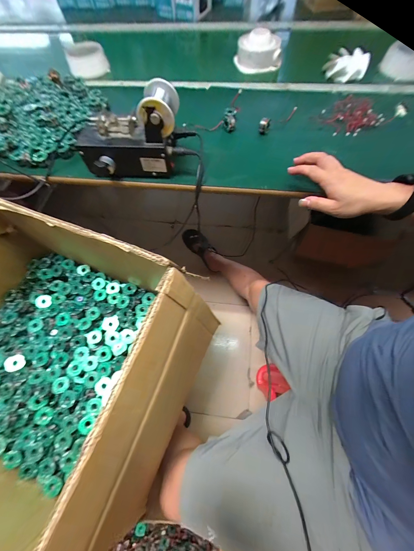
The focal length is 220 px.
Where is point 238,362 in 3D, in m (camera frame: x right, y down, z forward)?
(0.151, 0.415, 1.022)

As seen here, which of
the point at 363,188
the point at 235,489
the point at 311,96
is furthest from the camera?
the point at 311,96

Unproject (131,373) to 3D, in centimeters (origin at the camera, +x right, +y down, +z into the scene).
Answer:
(-10.1, 13.2, 29.0)

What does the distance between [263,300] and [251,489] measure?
1.468ft

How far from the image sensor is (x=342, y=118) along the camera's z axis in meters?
0.565

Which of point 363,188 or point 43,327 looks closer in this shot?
point 363,188

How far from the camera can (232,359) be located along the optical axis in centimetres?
103.0

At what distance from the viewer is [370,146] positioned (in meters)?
0.570

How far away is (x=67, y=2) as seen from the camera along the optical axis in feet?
3.126

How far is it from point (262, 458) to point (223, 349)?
0.604 meters

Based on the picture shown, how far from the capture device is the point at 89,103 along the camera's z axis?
0.564 m

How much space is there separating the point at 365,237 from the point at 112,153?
1.100m

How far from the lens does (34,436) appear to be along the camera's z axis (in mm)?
426

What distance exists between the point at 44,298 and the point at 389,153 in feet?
3.226

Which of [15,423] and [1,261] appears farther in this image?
[1,261]

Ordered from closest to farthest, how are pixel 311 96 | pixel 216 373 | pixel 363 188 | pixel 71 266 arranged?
pixel 363 188 → pixel 71 266 → pixel 311 96 → pixel 216 373

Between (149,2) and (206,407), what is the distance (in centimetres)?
170.8

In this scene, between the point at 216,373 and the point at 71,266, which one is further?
the point at 216,373

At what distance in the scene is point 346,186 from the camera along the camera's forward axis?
1.227 ft

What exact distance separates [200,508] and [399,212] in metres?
0.651

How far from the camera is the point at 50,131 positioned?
538 mm

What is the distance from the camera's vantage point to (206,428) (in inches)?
35.43

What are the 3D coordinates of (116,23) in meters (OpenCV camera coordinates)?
(-0.393, -1.098, 0.939)
